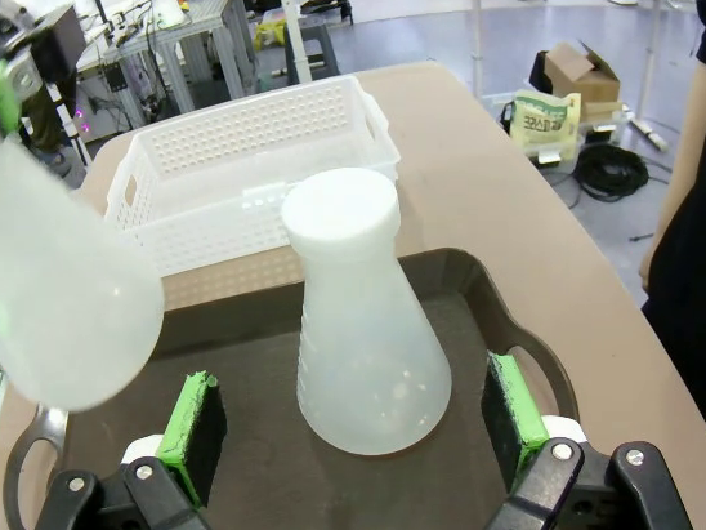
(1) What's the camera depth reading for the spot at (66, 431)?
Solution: 32.6 centimetres
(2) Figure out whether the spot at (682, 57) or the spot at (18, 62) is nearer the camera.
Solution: The spot at (18, 62)
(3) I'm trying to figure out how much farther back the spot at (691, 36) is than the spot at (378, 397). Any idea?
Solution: 291.7 centimetres
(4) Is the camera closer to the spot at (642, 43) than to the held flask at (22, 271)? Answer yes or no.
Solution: No
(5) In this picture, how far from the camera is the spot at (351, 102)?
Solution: 54.5 centimetres
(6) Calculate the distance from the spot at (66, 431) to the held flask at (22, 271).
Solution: 24.8 centimetres
